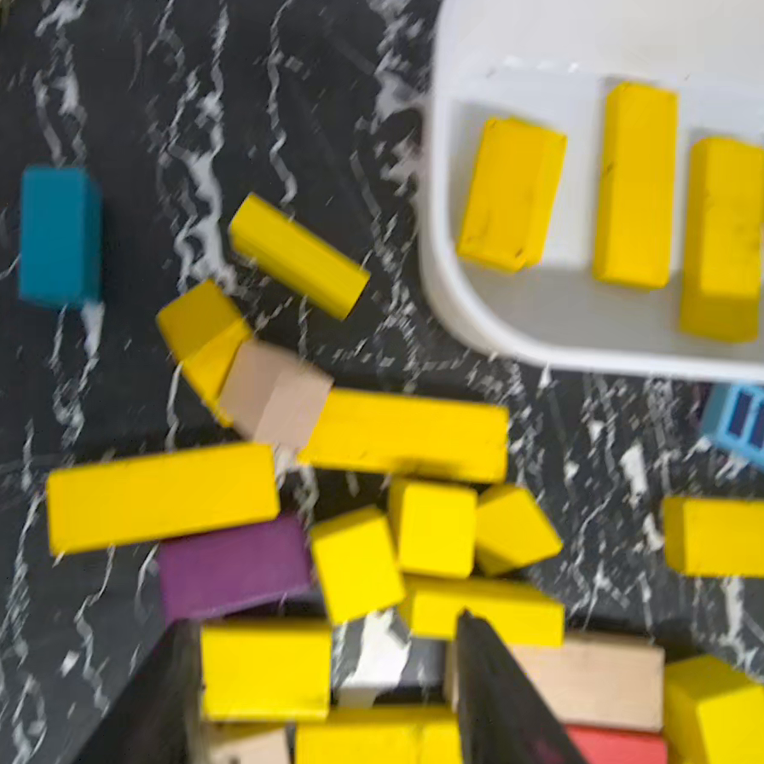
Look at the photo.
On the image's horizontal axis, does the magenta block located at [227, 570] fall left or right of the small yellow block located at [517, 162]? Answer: left
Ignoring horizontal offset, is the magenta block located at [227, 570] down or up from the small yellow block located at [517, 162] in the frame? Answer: down
